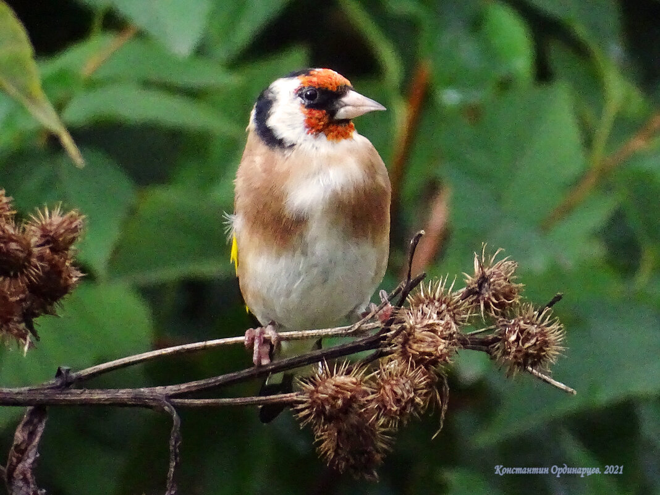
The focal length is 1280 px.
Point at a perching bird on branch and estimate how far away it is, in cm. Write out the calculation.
Pixel: (308, 209)
Edges: (306, 346), (319, 68)
Apparent size = √((319 − 306)² + (346 − 68)²) = 278 px
Physical size ≈ 10.1 cm
Depth = focal length × physical size ÷ apparent size = 1280 × 10.1 ÷ 278 = 46.5 cm
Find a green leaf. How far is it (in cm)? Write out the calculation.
Pixel: (517, 178)
Edges: (510, 91), (525, 264)
Apparent size = √((525 − 510)² + (264 − 91)²) = 174 px
Physical size ≈ 7.5 cm
Depth = focal length × physical size ÷ apparent size = 1280 × 7.5 ÷ 174 = 55.2 cm
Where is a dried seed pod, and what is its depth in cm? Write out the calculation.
Pixel: (353, 445)
Edges: (314, 435), (386, 453)
Apparent size = √((386 − 314)² + (453 − 435)²) = 74 px
Physical size ≈ 1.9 cm
Depth = focal length × physical size ÷ apparent size = 1280 × 1.9 ÷ 74 = 32.9 cm
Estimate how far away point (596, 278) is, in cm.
51.2
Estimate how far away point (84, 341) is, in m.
0.481
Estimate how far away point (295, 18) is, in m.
0.657
